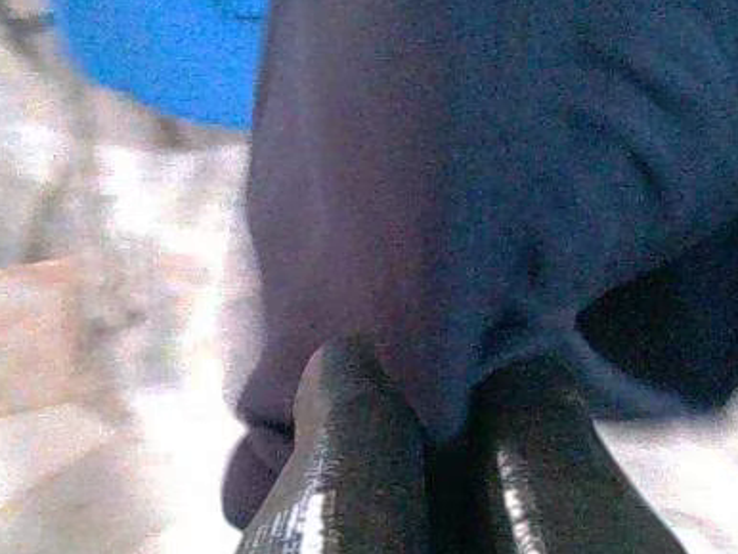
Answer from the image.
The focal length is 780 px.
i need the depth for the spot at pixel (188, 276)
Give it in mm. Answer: 948mm
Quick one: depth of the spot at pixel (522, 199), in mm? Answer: 76mm
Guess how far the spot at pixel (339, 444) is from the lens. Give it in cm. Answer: 6.7cm
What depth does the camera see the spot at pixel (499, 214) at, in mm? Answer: 75mm
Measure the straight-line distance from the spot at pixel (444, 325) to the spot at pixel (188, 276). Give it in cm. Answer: 90.4cm
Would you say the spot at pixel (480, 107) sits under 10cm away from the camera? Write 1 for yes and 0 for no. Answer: 1
